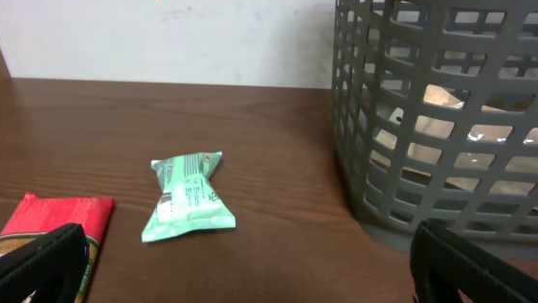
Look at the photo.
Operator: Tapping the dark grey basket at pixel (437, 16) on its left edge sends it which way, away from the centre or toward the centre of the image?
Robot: away from the centre
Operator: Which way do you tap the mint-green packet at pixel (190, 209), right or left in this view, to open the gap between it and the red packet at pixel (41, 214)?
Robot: right
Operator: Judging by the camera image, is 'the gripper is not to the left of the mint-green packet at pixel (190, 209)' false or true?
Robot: true
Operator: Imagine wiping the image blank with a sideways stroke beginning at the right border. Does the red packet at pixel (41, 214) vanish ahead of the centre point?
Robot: no
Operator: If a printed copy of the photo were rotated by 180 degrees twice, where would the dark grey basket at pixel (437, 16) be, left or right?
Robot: right
